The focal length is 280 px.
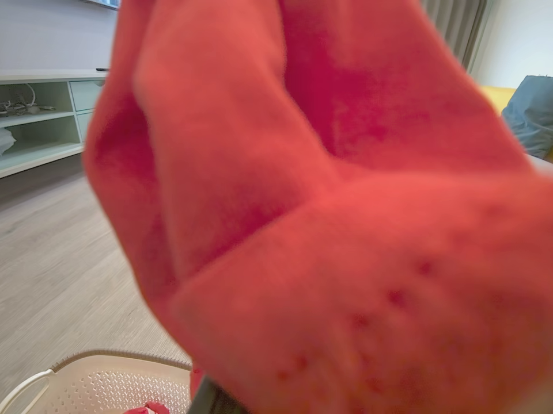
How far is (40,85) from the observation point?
130.3 cm

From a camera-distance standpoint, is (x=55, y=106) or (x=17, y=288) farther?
(x=55, y=106)

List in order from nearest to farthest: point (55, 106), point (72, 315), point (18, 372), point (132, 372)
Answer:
point (132, 372) < point (18, 372) < point (72, 315) < point (55, 106)

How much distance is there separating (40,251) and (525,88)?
217.6 cm

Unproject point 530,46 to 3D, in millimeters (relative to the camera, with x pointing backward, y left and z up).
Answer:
(-1869, -1799, 1143)

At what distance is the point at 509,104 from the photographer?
139.9cm

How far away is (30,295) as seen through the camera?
0.771 meters

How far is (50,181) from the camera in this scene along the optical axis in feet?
4.749

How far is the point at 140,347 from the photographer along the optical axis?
65.6 centimetres

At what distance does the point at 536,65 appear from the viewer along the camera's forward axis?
179.9 cm

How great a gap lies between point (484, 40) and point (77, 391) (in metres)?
3.619

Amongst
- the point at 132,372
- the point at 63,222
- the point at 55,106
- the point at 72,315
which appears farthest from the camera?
the point at 55,106

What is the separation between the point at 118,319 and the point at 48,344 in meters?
0.145

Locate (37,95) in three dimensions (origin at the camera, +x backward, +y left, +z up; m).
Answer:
(-1.297, 1.083, 0.508)

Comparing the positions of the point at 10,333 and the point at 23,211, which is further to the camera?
the point at 23,211

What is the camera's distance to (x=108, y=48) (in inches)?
73.81

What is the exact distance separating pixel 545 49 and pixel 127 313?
8.871 feet

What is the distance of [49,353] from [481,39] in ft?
12.243

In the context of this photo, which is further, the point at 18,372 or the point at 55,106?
the point at 55,106

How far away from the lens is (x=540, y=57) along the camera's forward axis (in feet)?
5.790

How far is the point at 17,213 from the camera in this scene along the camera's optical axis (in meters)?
1.160

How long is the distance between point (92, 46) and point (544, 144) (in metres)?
2.477

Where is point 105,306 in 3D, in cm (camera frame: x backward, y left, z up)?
(-75.9, 44.7, -26.1)
